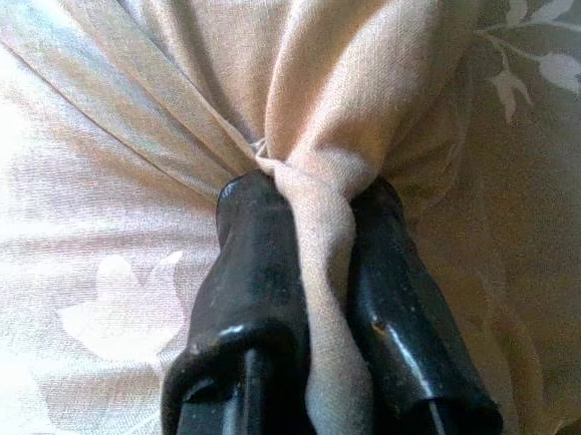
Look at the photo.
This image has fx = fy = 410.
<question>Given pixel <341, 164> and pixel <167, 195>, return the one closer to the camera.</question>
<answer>pixel <341, 164></answer>
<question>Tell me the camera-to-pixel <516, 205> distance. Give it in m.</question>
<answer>about 0.124 meters</answer>
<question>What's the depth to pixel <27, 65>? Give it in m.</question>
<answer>about 0.089 meters</answer>
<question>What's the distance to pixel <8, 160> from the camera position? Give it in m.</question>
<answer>about 0.091 meters</answer>
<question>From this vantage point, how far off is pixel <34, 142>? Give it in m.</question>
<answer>about 0.090 meters</answer>
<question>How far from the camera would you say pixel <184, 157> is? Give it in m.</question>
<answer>about 0.088 meters</answer>
